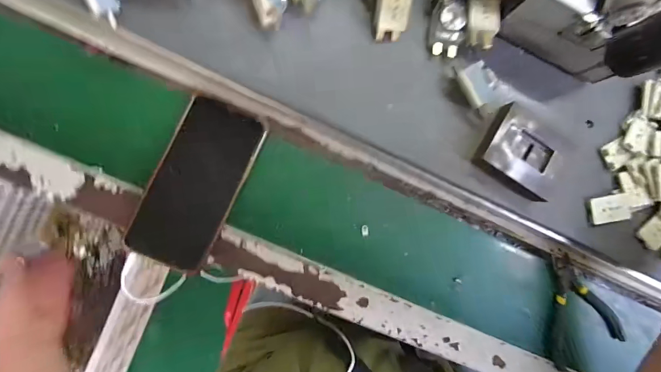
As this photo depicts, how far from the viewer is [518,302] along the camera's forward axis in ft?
1.310

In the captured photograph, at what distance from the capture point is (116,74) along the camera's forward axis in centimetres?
38.3

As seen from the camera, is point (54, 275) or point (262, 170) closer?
point (262, 170)

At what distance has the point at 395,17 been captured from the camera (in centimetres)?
32.3

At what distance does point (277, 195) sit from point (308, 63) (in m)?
0.133

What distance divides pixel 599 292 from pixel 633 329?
5.5cm

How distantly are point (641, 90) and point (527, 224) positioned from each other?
7.14 inches

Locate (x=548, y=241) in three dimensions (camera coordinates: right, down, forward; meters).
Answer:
(0.239, 0.060, 0.380)

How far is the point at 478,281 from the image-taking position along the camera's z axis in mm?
405

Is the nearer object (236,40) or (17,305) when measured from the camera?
(236,40)

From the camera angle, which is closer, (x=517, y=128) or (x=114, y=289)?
(x=517, y=128)

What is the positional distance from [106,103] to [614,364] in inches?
24.61

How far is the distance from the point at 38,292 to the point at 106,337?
337 mm

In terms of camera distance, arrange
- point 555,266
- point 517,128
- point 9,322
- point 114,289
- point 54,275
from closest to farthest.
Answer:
point 517,128 < point 555,266 < point 9,322 < point 54,275 < point 114,289

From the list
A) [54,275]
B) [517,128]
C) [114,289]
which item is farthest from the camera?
[114,289]

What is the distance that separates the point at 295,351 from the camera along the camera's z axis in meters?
0.393

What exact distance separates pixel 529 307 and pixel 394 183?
21.2cm

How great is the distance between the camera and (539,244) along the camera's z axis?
38.5cm

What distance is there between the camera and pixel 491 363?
1.258 ft

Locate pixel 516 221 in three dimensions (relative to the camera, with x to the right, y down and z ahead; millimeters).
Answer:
(195, 36, 365)

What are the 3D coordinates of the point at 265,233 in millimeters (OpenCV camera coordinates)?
(-64, 47, 368)

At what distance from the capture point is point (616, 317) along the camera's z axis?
0.387 m

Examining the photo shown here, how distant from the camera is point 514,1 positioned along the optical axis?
0.313 metres
